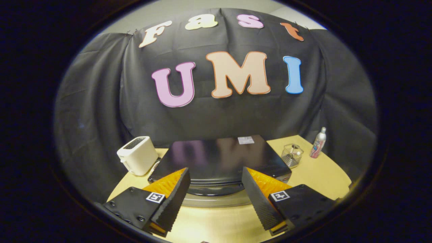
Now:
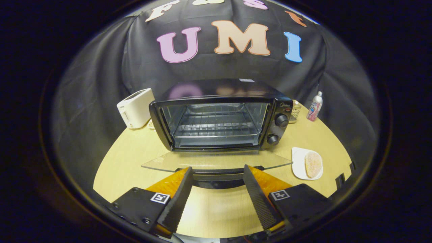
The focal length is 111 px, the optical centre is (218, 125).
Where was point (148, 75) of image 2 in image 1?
[146, 117]
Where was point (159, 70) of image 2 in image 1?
[158, 113]
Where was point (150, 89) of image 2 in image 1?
[148, 138]
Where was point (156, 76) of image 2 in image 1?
[155, 119]
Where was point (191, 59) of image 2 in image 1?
[188, 104]
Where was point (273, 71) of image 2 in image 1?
[274, 110]
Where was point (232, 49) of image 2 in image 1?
[230, 91]
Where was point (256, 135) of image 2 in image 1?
hidden
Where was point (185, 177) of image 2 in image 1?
on the gripper
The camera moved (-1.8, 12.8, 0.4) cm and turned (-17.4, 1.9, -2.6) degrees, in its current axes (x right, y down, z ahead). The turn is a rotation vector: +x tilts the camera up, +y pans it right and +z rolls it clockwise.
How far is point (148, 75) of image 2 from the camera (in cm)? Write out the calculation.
Same point in image 1: (146, 117)
Lens distortion: too large to triangulate
Estimated depth ≈ 58.0 cm
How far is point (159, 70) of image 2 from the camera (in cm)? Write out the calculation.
Same point in image 1: (158, 113)
Lens distortion: too large to triangulate
Estimated depth ≈ 57.2 cm
